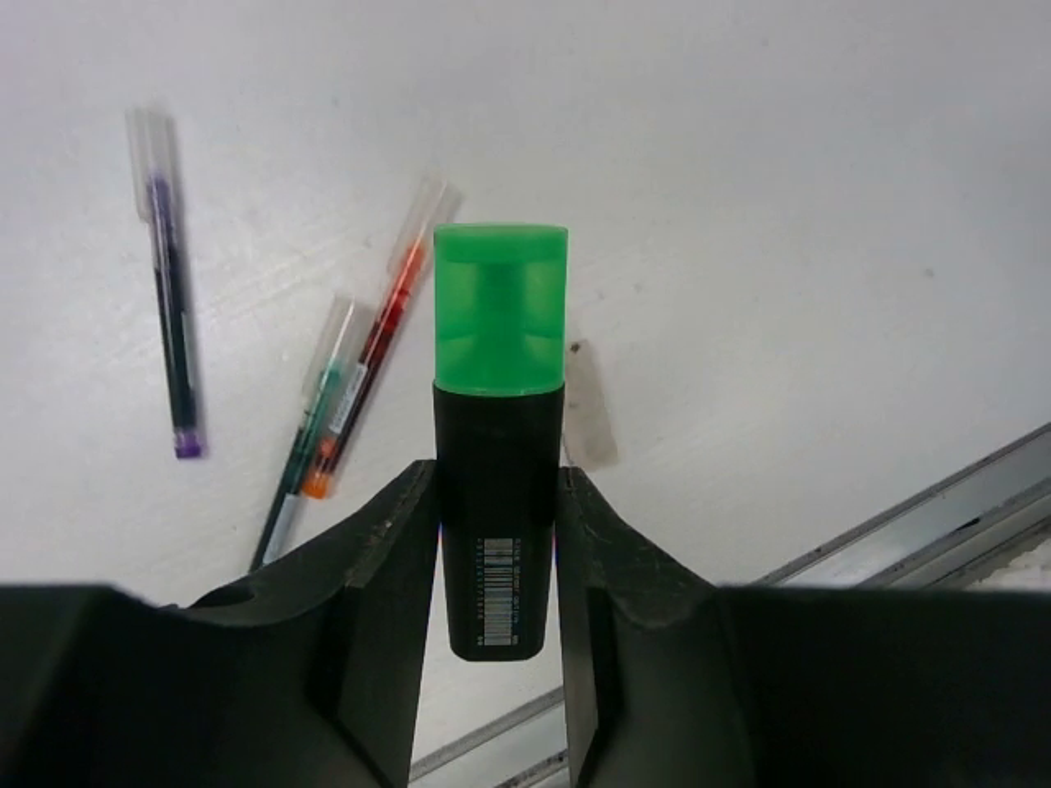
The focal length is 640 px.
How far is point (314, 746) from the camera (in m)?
0.06
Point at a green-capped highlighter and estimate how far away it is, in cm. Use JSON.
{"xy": [498, 411], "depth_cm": 12.6}
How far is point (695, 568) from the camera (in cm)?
28.7
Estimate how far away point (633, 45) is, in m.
0.28
